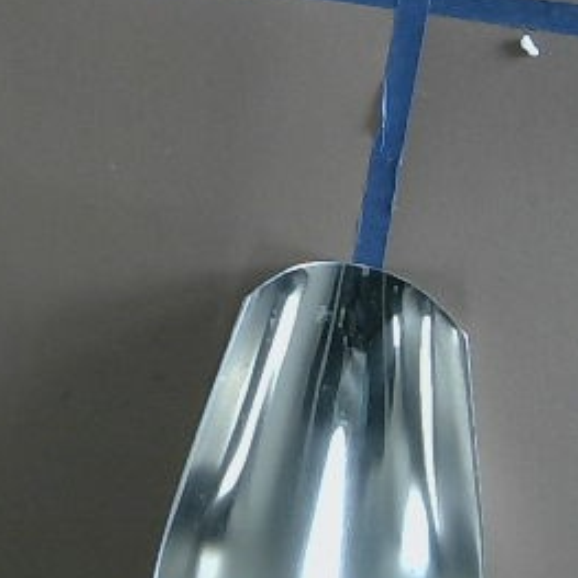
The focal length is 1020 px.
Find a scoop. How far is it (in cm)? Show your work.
Pixel: (317, 574)
Opposite edges: (179, 484), (475, 484)
Size in the image = 475 − 179 = 296 px
True size ≈ 9.2 cm
Distance = focal length × true size ÷ size in the image = 1020 × 9.2 ÷ 296 = 31.7 cm
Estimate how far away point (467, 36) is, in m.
0.33
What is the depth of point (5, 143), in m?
0.35
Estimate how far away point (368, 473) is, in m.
0.31
